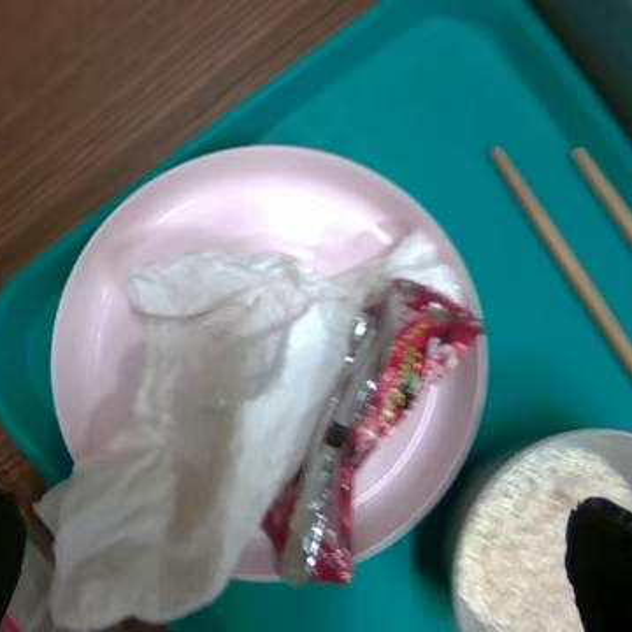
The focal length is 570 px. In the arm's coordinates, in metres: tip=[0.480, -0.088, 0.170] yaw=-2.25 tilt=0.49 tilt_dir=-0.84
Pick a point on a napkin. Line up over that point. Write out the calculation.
Napkin: at (153, 511)
Spot straight below the gripper: (271, 414)
Gap right in the picture ≈ -0.046 m
Gap up in the picture ≈ -0.038 m
Picture right, in the arm's axes = (cos(yaw), sin(yaw)) = (cos(-2.25), sin(-2.25)) = (-0.628, -0.778)
Picture up, in the arm's axes = (-sin(yaw), cos(yaw)) = (0.778, -0.628)
Move = gap right · picture right + gap up · picture up = -0.046 · (-0.628, -0.778) + (-0.038) · (0.778, -0.628) = (-0.001, 0.060) m
Target = tip + move = (0.480, -0.088) + (-0.001, 0.060) = (0.479, -0.028) m
Distance to move = √((-0.001)² + 0.060²) = 0.060 m
Lined up before the move (within 0.02 m)? 0.060 ≥ 0.02, so no
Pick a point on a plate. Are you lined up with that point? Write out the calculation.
Plate: at (264, 199)
Spot straight below the gripper: (271, 414)
Gap right in the picture ≈ -0.002 m
Gap up in the picture ≈ 0.091 m
Picture right, in the arm's axes = (cos(yaw), sin(yaw)) = (cos(-2.25), sin(-2.25)) = (-0.628, -0.778)
Picture up, in the arm's axes = (-sin(yaw), cos(yaw)) = (0.778, -0.628)
Move = gap right · picture right + gap up · picture up = -0.002 · (-0.628, -0.778) + 0.091 · (0.778, -0.628) = (0.072, -0.056) m
Target = tip + move = (0.480, -0.088) + (0.072, -0.056) = (0.552, -0.144) m
Distance to move = √(0.072² + (-0.056)²) = 0.091 m
Lined up (within 0.02 m)? 0.091 ≥ 0.02, so no
